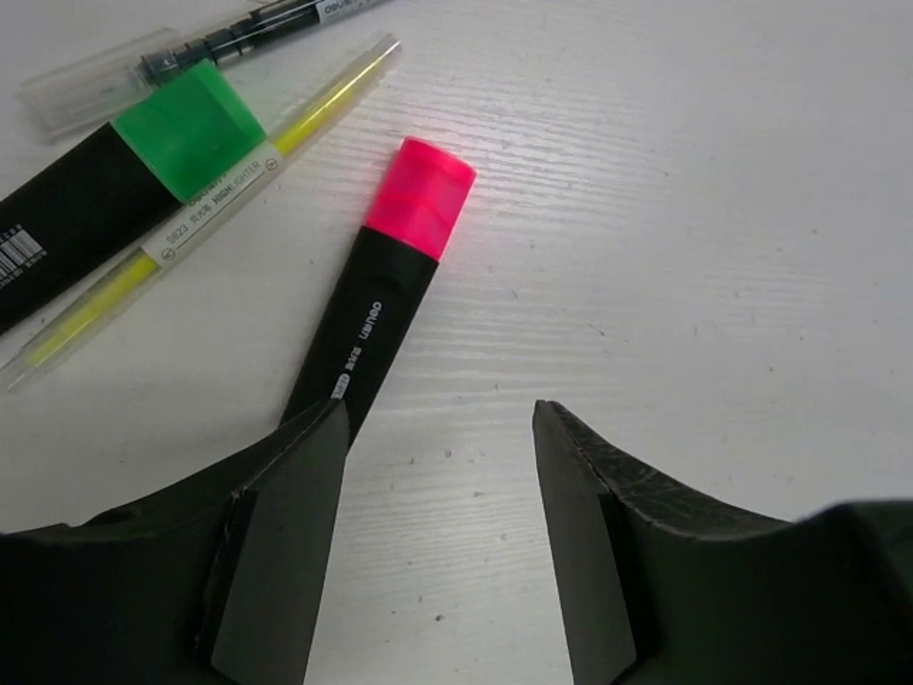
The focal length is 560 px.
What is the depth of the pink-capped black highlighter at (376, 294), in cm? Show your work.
Actual span ≈ 2.6 cm
Edge pixels: (338, 278), (415, 311)
Span in the image = sqrt((415 - 338)^2 + (311 - 278)^2) = 84 px
Depth = focal length * actual span / span in the image = 560 * 2.6 / 84 = 17.3 cm
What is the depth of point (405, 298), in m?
0.177
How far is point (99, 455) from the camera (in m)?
0.166
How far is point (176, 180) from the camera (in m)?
0.153
